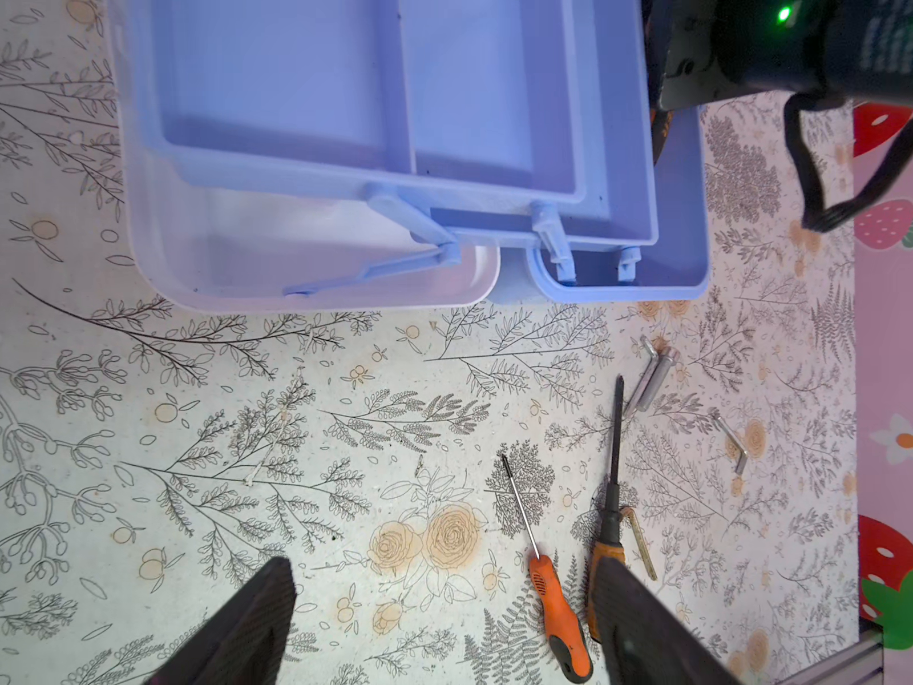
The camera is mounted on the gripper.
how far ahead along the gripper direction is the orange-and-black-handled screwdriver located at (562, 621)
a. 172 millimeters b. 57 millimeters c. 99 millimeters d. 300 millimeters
c

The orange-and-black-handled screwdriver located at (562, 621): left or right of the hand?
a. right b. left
a

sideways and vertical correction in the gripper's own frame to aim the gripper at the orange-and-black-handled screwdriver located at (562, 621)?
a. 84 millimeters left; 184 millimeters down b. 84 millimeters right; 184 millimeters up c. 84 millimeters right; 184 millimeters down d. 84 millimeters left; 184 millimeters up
c

